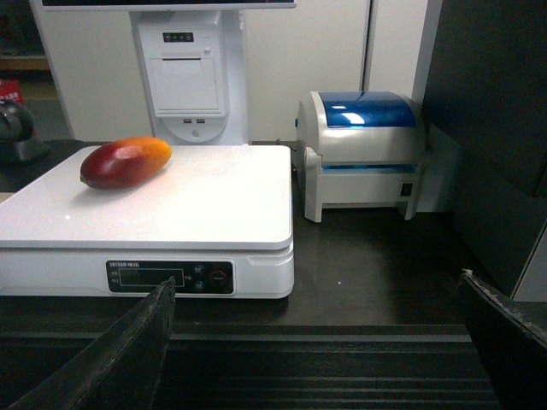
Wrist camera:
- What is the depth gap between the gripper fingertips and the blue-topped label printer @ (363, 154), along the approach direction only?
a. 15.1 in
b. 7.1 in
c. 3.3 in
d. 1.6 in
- a
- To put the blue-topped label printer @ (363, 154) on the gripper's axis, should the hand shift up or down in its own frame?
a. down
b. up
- a
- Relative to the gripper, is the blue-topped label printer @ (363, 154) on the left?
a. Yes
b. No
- b
